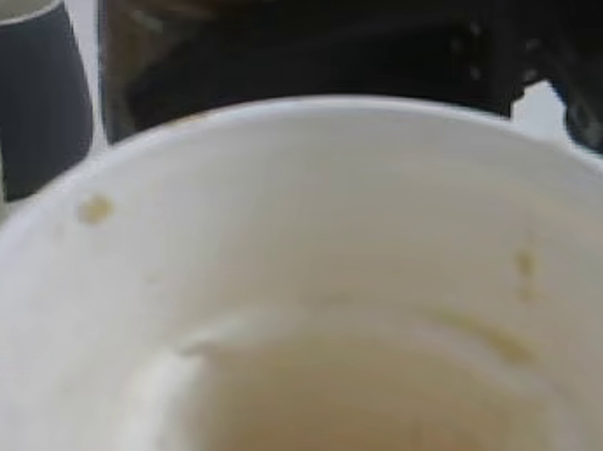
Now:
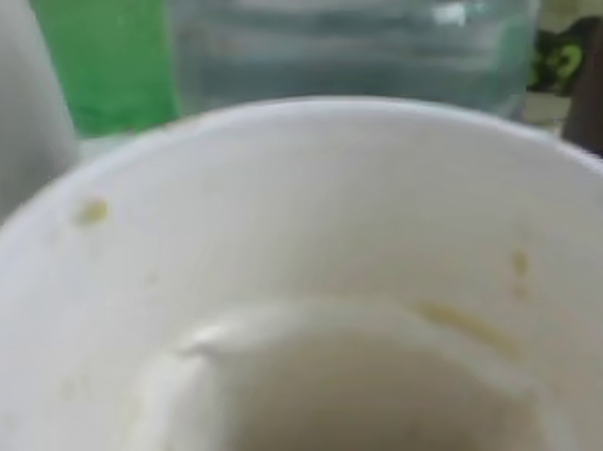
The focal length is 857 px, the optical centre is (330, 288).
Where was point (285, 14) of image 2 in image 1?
out of view
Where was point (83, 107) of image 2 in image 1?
out of view
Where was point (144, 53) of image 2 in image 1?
out of view
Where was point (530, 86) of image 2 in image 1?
out of view
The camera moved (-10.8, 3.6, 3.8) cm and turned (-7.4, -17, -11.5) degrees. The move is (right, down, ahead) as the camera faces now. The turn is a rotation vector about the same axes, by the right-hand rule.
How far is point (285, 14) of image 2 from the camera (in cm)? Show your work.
In image 1: out of view, so can't triangulate
Estimated depth ≈ 11.9 cm
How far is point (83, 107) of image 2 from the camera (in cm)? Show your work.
In image 1: out of view, so can't triangulate
Estimated depth ≈ 27.7 cm
